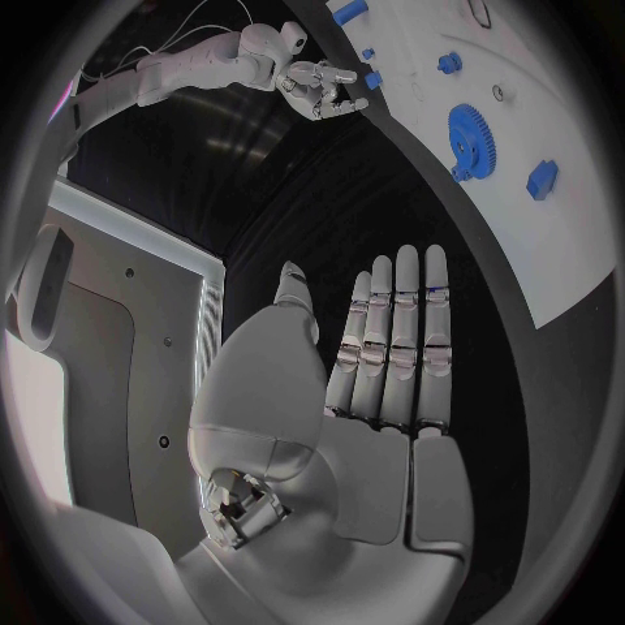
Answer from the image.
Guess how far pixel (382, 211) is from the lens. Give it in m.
0.623m
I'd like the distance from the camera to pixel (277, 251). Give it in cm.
102.1cm
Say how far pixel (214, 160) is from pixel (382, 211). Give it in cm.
108.2cm
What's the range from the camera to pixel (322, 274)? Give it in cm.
76.2cm
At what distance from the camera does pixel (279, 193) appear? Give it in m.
1.183m
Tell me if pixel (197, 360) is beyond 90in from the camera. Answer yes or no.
No
